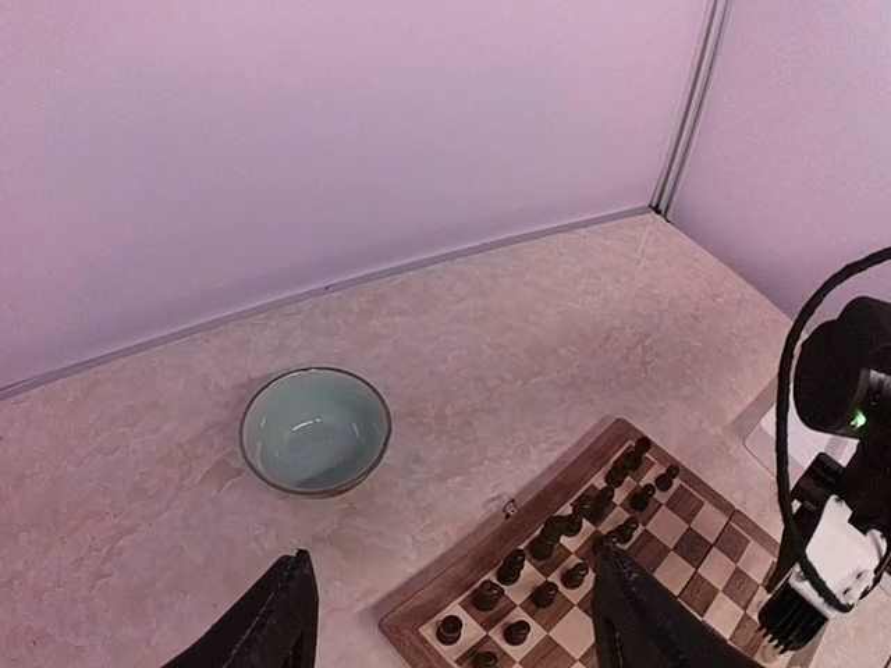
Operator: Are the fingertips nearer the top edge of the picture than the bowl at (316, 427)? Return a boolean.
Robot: False.
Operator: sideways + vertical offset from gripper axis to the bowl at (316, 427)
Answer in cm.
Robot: 11.1 cm left, then 16.2 cm down.
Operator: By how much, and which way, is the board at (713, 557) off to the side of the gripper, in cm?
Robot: 22.0 cm right.
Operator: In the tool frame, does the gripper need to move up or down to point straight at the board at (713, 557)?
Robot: Down.
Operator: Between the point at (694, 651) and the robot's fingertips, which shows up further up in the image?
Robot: The robot's fingertips.
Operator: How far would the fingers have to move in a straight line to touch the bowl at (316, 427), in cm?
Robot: Approximately 33.1 cm.
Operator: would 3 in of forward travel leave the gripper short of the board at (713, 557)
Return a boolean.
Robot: True
